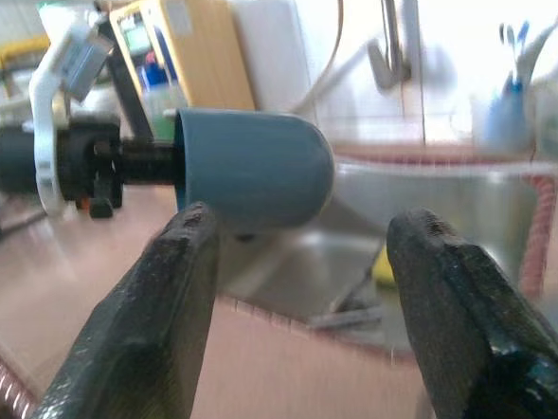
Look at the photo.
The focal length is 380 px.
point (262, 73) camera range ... 702 millimetres.
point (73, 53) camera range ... 211 millimetres.
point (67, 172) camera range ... 215 millimetres.
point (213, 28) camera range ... 620 millimetres.
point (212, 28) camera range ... 618 millimetres.
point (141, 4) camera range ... 558 millimetres.
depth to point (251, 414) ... 239 millimetres.
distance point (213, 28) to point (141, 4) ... 116 millimetres.
